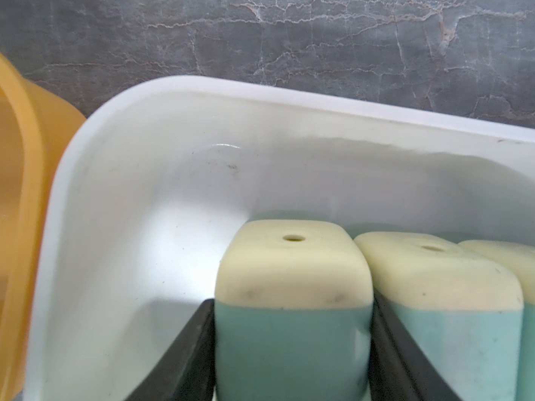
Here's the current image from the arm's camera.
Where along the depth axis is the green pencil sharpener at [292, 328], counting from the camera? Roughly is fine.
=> 77mm
